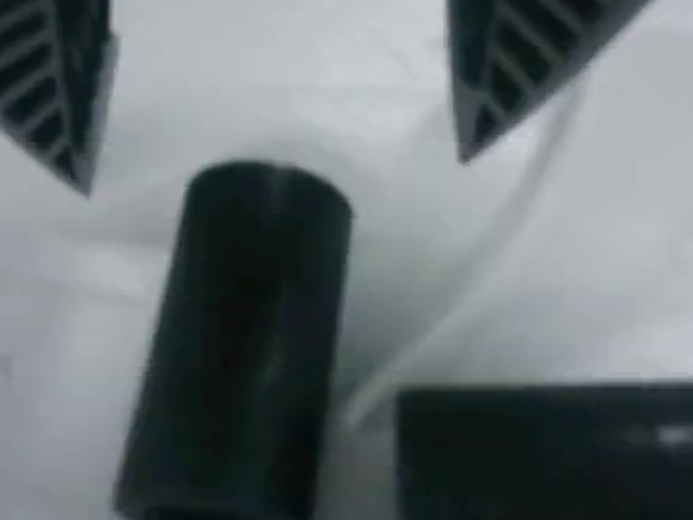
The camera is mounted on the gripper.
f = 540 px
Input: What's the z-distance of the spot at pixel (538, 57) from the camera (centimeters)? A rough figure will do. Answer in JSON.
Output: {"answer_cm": 7}
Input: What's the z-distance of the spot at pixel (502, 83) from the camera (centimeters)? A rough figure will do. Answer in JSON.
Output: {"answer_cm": 8}
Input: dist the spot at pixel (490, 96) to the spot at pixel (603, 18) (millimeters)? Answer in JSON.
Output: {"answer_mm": 21}
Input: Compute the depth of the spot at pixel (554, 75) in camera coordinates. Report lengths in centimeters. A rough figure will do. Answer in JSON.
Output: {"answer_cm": 7}
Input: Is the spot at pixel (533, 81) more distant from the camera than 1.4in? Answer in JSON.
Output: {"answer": true}
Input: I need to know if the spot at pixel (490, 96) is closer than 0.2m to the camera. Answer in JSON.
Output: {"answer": true}
